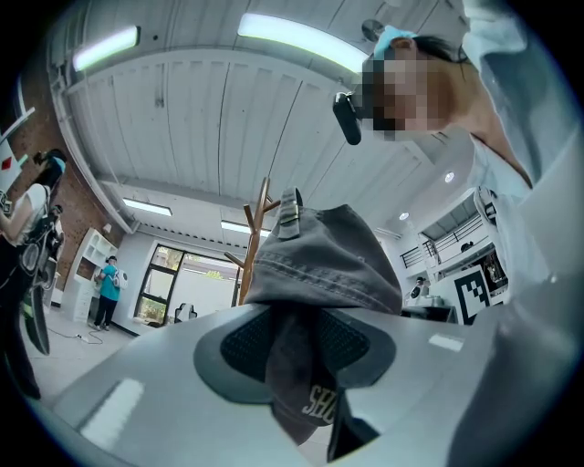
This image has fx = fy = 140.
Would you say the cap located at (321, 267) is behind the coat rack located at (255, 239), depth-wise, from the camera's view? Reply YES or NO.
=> NO
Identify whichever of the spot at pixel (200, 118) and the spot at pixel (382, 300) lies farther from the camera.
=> the spot at pixel (200, 118)
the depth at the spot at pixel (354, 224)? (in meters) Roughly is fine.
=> 0.12m
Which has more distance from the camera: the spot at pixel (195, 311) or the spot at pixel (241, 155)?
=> the spot at pixel (195, 311)
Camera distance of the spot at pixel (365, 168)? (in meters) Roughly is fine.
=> 1.67m
